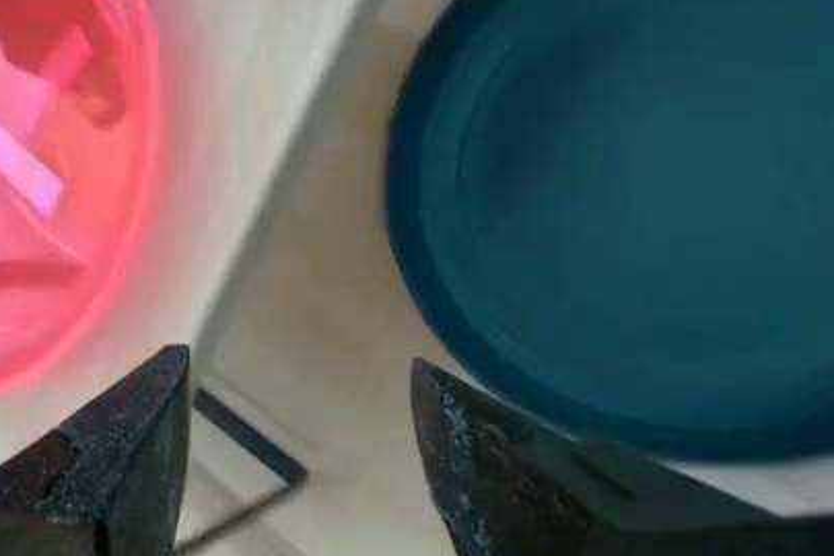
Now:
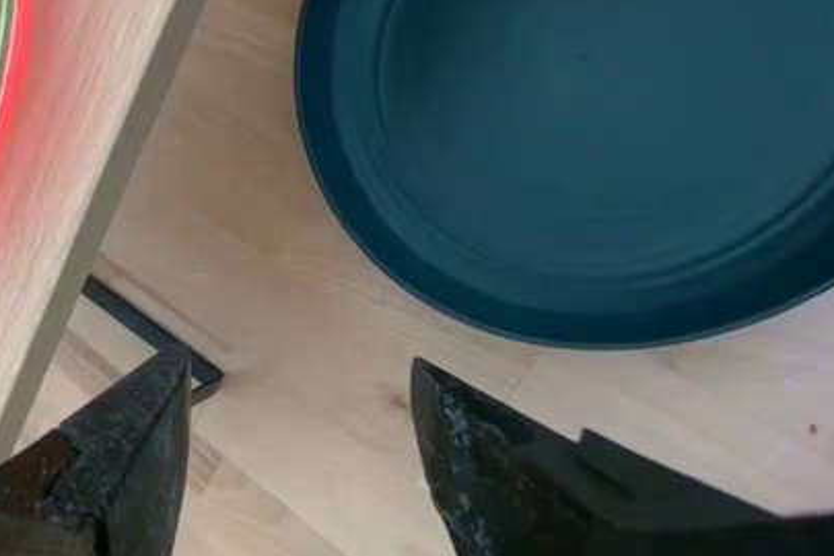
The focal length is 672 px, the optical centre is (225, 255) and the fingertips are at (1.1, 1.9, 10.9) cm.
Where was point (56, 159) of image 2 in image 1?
[177, 279]
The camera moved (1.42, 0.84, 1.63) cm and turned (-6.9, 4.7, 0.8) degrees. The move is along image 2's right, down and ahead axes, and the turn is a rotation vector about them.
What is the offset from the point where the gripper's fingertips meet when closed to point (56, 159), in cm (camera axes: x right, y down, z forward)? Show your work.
Match in image 1: (177, 279)
Lens distortion: small
Without the rotation = (177, 279) rotated by (6.9, -4.7, -0.8) degrees = (121, 199)
Parallax in x = 121 - 56 = 65 px
Pixels from centre = 121 - 225 = -104 px
Depth = (focal length * move right - pixels from centre * move ahead) / parallax = (672 * 1.42 - (-104) * 1.63) / 65 = (954.24 - (-169.52)) / 65 = 1123.76 / 65 = 17.3 cm
Right of the camera = (x - centre x) * depth / focal length = (56 - 225) * 17.3 / 672 = -4.4 cm
Down from the camera = (y - centre y) * depth / focal length = (159 - 255) * 17.3 / 672 = -2.5 cm
From the fingertips = (right, down, depth) - fingertips = (-4.4, -2.5, 17.3) - (1.1, 1.9, 10.9) = (-5.5, -4.4, 6.4) cm
If I closed now, would that point be between the fingertips? no
